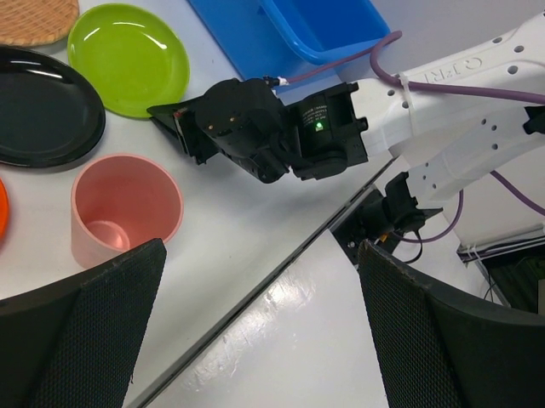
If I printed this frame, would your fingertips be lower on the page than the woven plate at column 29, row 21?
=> Yes
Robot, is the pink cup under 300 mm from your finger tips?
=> Yes
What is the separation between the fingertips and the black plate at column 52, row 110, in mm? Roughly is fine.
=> Approximately 358 mm
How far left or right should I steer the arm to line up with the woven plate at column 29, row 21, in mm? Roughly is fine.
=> Left: 287 mm
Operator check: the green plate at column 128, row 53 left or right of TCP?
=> Left
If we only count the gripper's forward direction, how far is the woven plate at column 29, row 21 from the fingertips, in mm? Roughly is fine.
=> Approximately 337 mm
